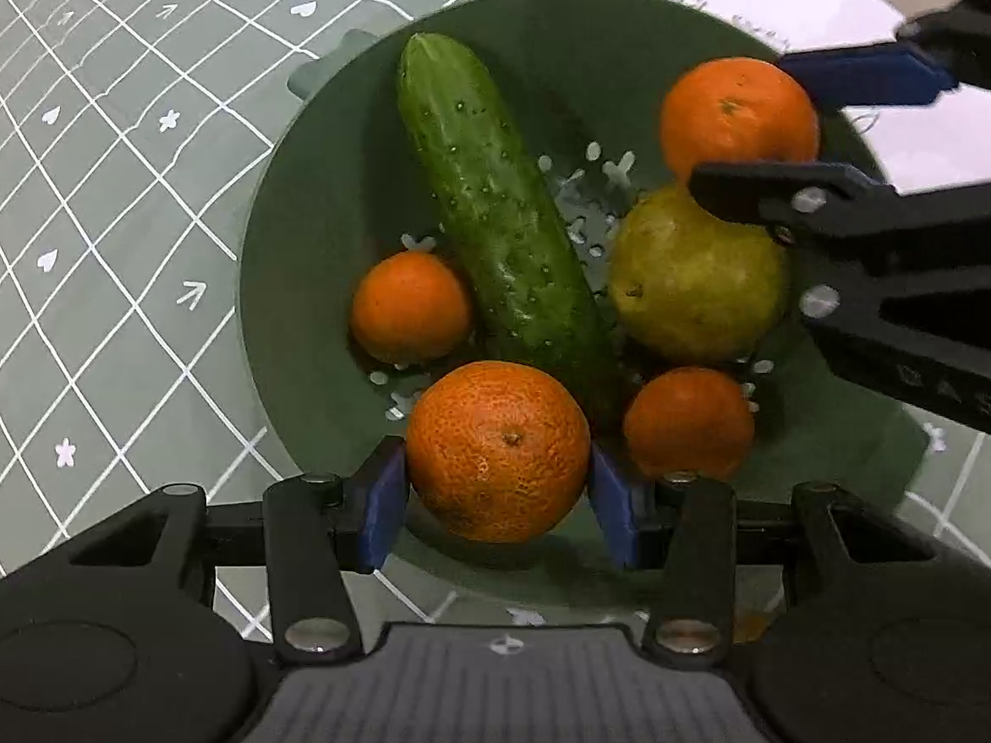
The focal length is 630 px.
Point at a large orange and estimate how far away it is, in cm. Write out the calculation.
Position in the image: (499, 452)
Edge pixels: (407, 453), (590, 453)
Size in pixels = 590 - 407 = 183 px
Actual size ≈ 4.1 cm
Distance from the camera = focal length * actual size / size in pixels = 630 * 4.1 / 183 = 14.1 cm
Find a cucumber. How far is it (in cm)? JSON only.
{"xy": [501, 210], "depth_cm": 19.3}
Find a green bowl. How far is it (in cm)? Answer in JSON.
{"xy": [299, 210], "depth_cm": 19.2}
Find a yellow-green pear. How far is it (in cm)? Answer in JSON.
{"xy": [696, 278], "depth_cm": 18.3}
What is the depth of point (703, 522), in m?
0.086
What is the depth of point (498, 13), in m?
0.203
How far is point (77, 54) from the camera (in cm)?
32.2
